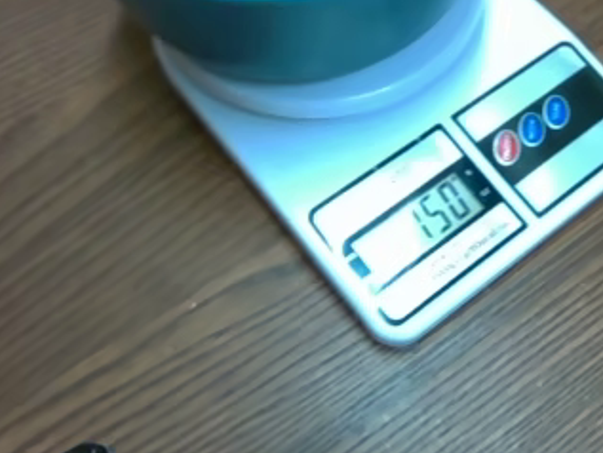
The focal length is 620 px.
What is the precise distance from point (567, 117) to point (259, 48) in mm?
130

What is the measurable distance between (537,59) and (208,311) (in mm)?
173

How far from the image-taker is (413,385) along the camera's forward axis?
227 mm

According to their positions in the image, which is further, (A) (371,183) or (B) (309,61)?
(A) (371,183)

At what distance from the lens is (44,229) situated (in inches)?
10.94

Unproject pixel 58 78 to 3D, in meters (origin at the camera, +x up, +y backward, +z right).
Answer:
(0.067, -0.312, -0.108)

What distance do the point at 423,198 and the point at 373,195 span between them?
0.76 inches

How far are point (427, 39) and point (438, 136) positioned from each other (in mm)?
37

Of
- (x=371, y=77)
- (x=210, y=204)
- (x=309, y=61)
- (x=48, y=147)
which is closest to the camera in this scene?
(x=309, y=61)

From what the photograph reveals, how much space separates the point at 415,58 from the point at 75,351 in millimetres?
172

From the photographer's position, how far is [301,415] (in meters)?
0.228

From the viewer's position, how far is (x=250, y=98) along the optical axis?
24.9 cm

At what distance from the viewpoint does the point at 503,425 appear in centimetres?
21.5

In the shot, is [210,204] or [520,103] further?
[210,204]

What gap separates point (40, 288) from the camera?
0.266 metres

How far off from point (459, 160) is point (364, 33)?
6.8cm

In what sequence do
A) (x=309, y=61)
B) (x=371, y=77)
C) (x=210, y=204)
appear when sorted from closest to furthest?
1. (x=309, y=61)
2. (x=371, y=77)
3. (x=210, y=204)

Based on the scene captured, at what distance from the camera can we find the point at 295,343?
24.1cm

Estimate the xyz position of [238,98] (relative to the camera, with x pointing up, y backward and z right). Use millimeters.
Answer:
(49, -251, -23)

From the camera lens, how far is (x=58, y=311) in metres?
0.261

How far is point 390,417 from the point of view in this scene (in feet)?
0.732

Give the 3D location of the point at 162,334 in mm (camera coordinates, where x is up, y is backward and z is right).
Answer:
(-42, -250, -52)

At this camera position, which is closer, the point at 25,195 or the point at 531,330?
the point at 531,330
